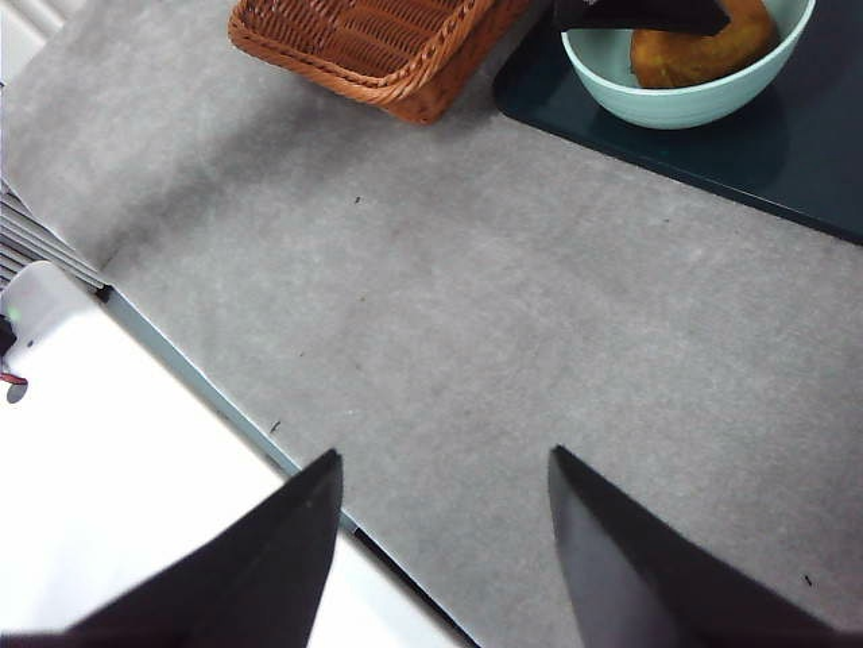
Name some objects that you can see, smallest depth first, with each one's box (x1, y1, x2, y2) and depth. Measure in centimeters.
dark tray: [495, 0, 863, 243], 31.4 cm
light green bowl: [562, 0, 816, 130], 34.9 cm
brown wicker basket: [228, 0, 530, 124], 43.8 cm

